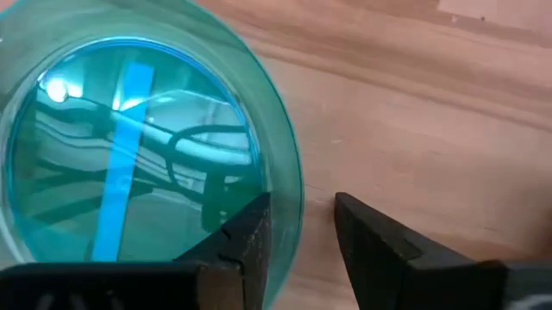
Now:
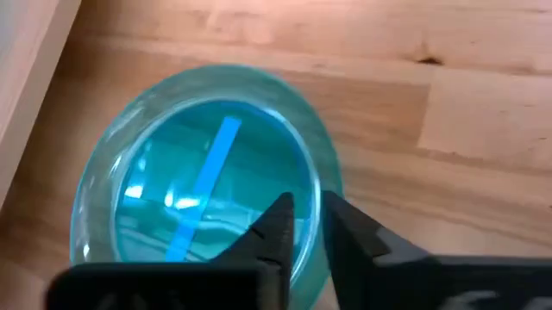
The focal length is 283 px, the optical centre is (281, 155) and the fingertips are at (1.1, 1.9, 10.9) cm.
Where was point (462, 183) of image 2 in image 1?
[492, 62]
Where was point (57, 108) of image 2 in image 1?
out of view
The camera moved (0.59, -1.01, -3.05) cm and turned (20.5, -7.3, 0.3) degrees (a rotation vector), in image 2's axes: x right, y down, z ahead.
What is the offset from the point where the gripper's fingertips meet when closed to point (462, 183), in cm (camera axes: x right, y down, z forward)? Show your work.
In image 1: (492, 62)
Lens distortion: small
With the camera's turn undone = (492, 62) rotated by (-20.5, 7.3, -0.3) degrees = (540, 161)
Shift in x = 540 - 462 = 78 px
Pixels from centre = 540 - 281 = 259 px
Depth = (focal length * move right - pixels from centre * move ahead) / shift = (283 * 0.59 - 259 * (-3.05)) / 78 = (166.97 - (-789.95)) / 78 = 956.92 / 78 = 12.3 cm
Right of the camera = (x - centre x) * depth / focal length = (462 - 281) * 12.3 / 283 = 7.9 cm
Down from the camera = (y - centre y) * depth / focal length = (183 - 155) * 12.3 / 283 = 1.2 cm
From the fingertips = (right, down, depth) - fingertips = (7.9, 1.2, 12.3) - (1.1, 1.9, 10.9) = (6.8, -0.7, 1.4) cm
Is that point where the fingertips would close? no
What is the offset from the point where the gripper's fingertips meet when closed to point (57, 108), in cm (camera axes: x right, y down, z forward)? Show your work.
In image 1: out of view, so can't triangulate
Estimated depth ≈ 22.0 cm
Right of the camera ≈ -17.7 cm
Down from the camera ≈ -3.7 cm
From the fingertips = (right, down, depth) - fingertips = (-17.7, -3.7, 22.0) - (1.1, 1.9, 10.9) = (-18.8, -5.6, 11.1) cm
Is that point where the fingertips would close? no
